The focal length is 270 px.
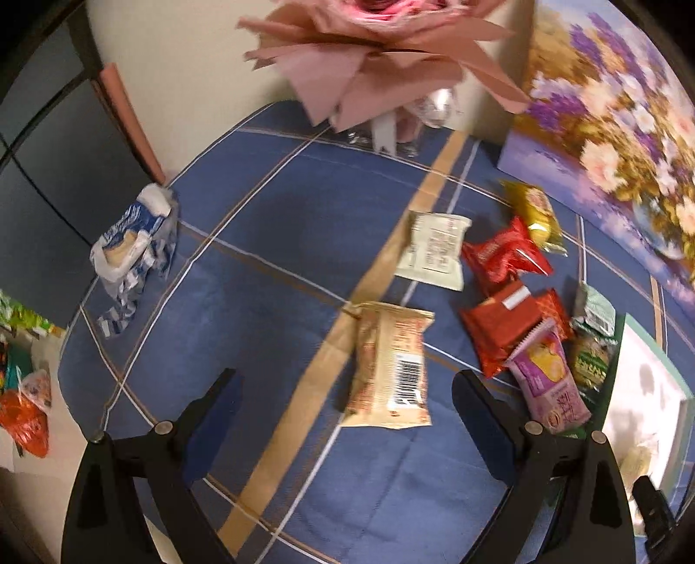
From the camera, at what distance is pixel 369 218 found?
0.951 ft

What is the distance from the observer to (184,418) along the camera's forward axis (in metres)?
0.07

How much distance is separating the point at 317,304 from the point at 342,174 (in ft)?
0.62

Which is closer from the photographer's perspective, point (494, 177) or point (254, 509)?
point (254, 509)

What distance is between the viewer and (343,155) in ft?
1.14

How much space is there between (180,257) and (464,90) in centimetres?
49.8

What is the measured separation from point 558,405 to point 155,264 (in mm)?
429

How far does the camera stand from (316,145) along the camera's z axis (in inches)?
14.43

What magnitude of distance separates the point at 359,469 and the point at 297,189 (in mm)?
319

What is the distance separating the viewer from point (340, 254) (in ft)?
0.89

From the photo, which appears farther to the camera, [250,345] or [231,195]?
[231,195]

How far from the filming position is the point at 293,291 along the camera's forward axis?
256 millimetres

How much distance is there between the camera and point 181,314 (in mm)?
254

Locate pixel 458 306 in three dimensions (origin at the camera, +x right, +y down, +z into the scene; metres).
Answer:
(0.106, 0.008, 0.237)

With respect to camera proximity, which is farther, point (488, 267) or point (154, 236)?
point (154, 236)

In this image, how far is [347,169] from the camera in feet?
1.09

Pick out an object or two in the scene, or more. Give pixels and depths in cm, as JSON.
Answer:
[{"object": "barcode", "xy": [408, 381], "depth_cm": 17.9}, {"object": "pink-and-yellow pouch", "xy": [549, 381], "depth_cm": 16.3}, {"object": "white paper sachet", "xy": [433, 255], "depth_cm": 24.5}, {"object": "gold-wrapped sweet", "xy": [536, 212], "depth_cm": 23.2}]

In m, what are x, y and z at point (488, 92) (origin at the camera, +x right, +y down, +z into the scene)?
(0.228, -0.331, 0.287)
